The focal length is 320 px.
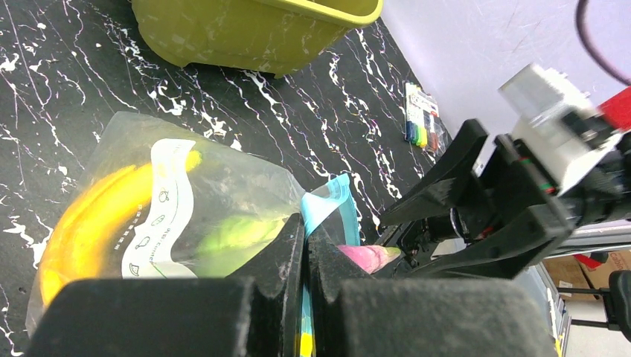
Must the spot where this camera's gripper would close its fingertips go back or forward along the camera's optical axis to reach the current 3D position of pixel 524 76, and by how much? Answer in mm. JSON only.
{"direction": "forward", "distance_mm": 48}

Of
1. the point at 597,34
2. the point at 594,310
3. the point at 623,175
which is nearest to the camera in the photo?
the point at 623,175

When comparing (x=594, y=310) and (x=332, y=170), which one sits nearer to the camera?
(x=332, y=170)

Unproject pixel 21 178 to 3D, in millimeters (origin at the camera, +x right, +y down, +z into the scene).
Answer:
(-257, -2, 283)

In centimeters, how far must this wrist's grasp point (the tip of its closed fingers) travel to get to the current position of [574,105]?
16.5

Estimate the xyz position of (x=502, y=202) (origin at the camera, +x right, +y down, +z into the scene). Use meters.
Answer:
(0.148, 0.016, 0.245)

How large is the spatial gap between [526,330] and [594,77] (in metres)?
0.751

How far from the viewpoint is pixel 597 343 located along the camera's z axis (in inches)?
69.68

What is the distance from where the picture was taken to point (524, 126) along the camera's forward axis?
22.4 cm

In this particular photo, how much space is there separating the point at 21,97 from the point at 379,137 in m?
0.496

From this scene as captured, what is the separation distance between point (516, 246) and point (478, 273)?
53mm

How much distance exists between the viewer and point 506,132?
70.9cm

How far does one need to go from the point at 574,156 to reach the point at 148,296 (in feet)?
0.792

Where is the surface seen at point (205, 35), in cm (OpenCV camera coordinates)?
(-11.0, -15.4, 33.6)

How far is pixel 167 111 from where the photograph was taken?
1.232 feet

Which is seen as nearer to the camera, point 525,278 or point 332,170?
point 332,170

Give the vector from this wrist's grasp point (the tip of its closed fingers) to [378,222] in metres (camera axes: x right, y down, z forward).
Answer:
(0.115, 0.049, 0.384)

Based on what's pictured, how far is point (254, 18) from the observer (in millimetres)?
321

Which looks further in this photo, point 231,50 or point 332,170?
point 332,170

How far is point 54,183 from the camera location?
29.6 cm

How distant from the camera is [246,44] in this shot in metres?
0.364

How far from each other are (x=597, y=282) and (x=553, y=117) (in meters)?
2.667

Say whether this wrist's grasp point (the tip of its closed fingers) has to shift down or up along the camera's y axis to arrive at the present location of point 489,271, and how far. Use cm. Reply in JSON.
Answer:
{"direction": "down", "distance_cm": 5.2}

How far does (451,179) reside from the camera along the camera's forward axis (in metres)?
0.273

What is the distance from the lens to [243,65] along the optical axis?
1.361 ft

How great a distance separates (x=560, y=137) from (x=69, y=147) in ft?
1.323

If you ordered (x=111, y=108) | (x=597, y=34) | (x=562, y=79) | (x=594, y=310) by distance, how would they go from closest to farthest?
(x=562, y=79) → (x=111, y=108) → (x=597, y=34) → (x=594, y=310)
